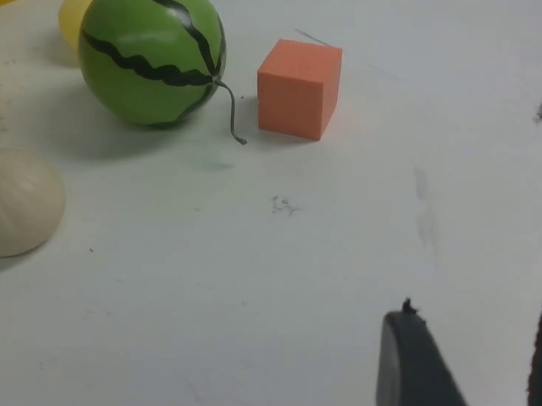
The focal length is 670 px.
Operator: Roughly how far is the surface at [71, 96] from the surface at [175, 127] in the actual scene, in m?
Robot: 0.07
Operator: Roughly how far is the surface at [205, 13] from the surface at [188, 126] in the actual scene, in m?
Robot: 0.06
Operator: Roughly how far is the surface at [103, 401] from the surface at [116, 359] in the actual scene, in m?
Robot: 0.02
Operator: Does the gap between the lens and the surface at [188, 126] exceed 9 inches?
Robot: yes
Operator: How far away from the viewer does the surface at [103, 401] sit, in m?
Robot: 0.25
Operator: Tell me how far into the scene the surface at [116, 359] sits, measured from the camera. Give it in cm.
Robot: 26
